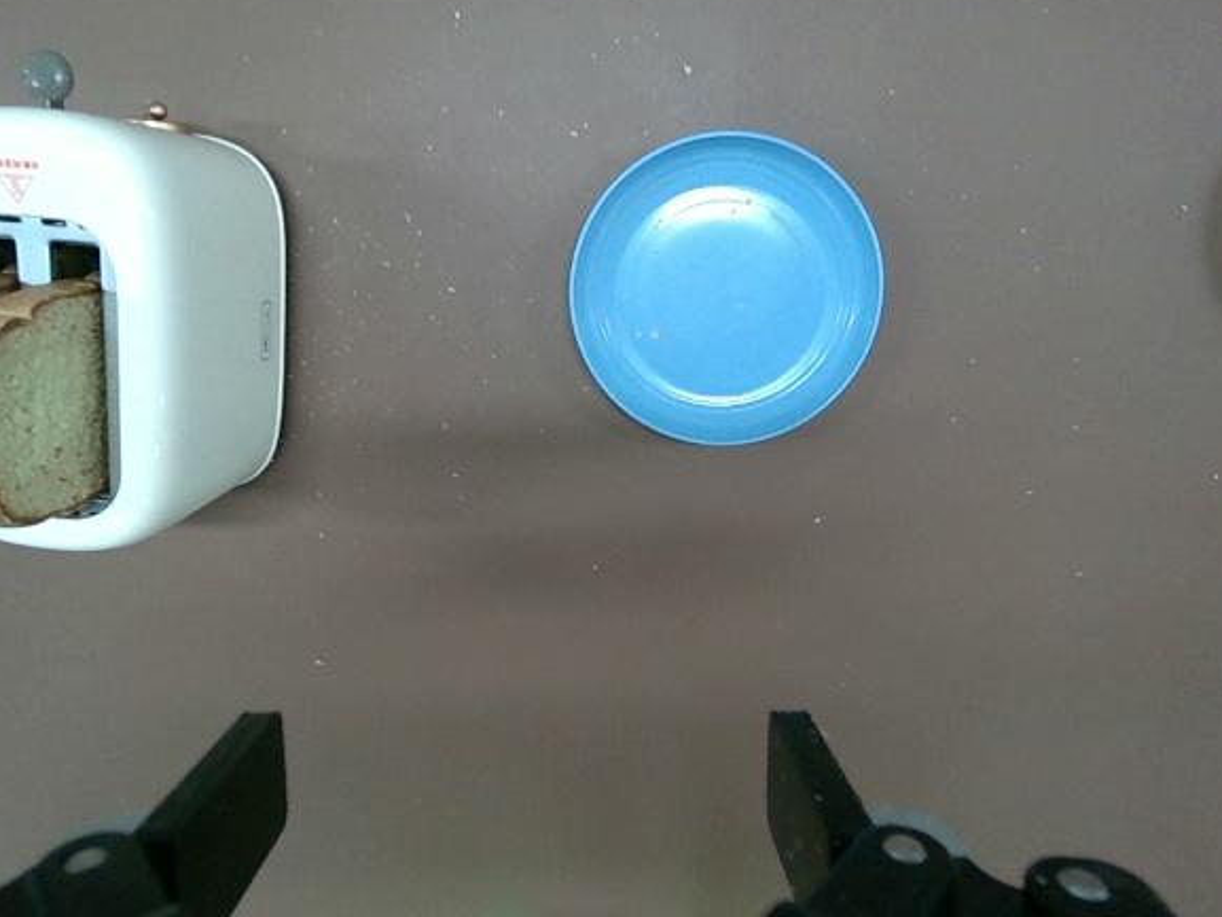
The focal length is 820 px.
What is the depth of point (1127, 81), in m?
0.510
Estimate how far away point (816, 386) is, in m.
0.539
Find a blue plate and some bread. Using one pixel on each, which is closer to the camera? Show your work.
Blue plate: at (727, 280), depth ≈ 53.7 cm
Bread: at (20, 399), depth ≈ 35.6 cm
Comparison: 35.6 < 53.7
Answer: bread
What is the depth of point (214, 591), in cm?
60.4
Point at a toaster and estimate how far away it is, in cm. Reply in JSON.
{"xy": [153, 206], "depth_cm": 39.4}
